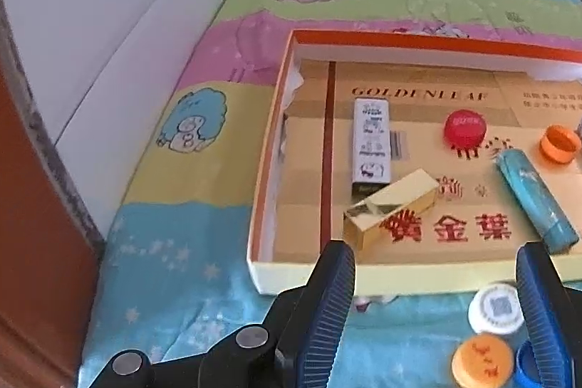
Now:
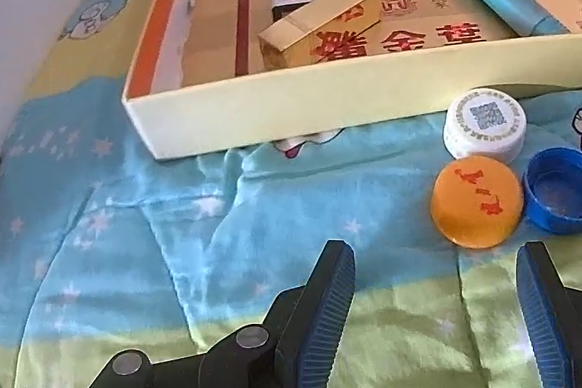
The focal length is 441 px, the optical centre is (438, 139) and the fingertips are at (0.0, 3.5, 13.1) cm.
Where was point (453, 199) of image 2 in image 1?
[467, 364]
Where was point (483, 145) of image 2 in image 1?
[494, 328]
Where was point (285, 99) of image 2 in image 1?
[361, 276]
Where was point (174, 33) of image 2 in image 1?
[271, 184]
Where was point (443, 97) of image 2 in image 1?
[472, 285]
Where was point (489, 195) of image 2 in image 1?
[492, 363]
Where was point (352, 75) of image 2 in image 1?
[410, 268]
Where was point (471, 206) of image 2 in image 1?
[479, 370]
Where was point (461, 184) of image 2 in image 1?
[474, 354]
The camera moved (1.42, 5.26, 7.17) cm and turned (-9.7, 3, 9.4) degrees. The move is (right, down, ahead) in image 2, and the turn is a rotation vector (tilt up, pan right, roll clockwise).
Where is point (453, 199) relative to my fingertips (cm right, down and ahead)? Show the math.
Match in image 1: (467, 364)
Lens distortion: too large to triangulate
Depth ≈ 13.7 cm
Right of the camera = (x - centre x) · depth / focal length = (453 - 438) · 13.7 / 441 = 0.5 cm
Down from the camera = (y - centre y) · depth / focal length = (199 - 139) · 13.7 / 441 = 1.9 cm
Offset = (right, down, depth) - fingertips = (0.5, 1.9, 13.7) - (0.0, 3.5, 13.1) = (0.5, -1.6, 0.6) cm
Would closing now pinch that exact spot? maybe
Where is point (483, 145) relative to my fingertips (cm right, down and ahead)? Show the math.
Match in image 1: (494, 328)
Lens distortion: too large to triangulate
Depth ≈ 15.1 cm
Right of the camera = (x - centre x) · depth / focal length = (483 - 438) · 15.1 / 441 = 1.5 cm
Down from the camera = (y - centre y) · depth / focal length = (145 - 139) · 15.1 / 441 = 0.2 cm
Offset = (right, down, depth) - fingertips = (1.5, 0.2, 15.1) - (0.0, 3.5, 13.1) = (1.5, -3.3, 2.0) cm
Would closing now pinch that exact spot? no
